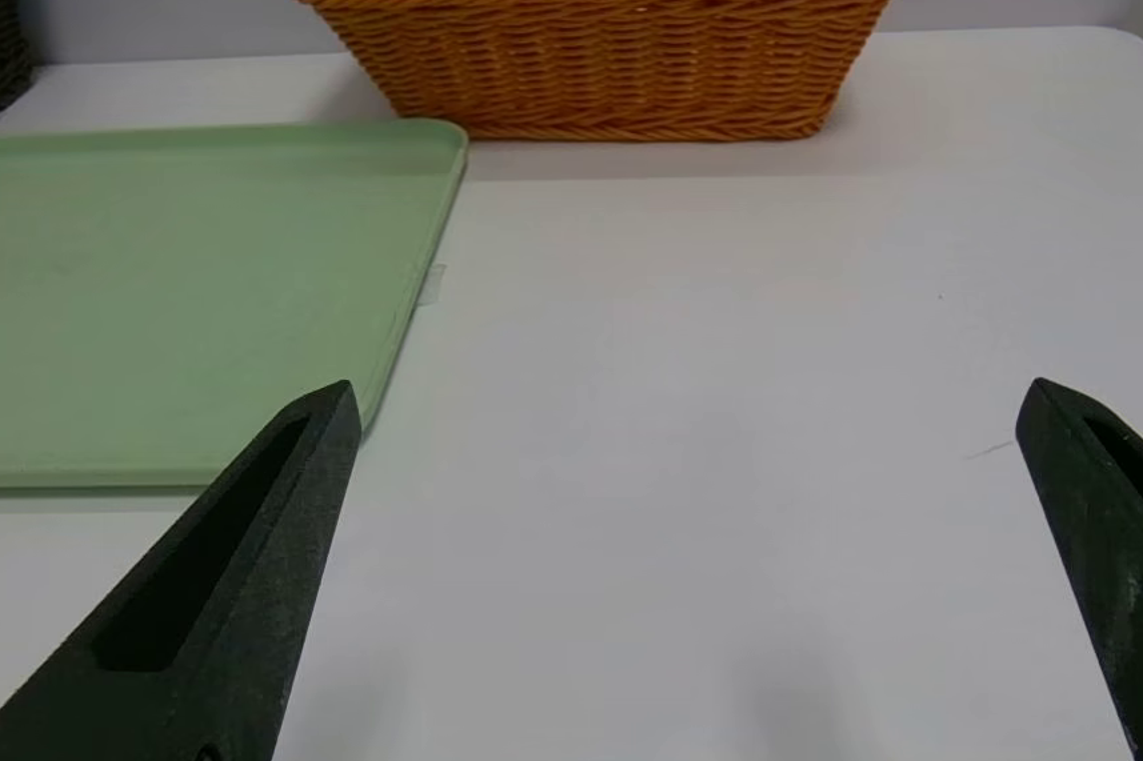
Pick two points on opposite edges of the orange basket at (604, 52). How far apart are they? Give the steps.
Physical size ≈ 24.0 cm
Edges: (351, 51), (860, 51)
Apparent size = 860 - 351 = 509 px
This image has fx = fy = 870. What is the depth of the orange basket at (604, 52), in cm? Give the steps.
Distance = focal length × physical size / apparent size = 870 × 24.0 / 509 = 41.0 cm
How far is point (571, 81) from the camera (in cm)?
42.2
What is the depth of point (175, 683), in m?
0.07
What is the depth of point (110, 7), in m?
0.58
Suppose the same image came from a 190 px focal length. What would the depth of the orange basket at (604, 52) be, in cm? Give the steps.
Distance = focal length × physical size / apparent size = 190 × 24.0 / 509 = 9.0 cm
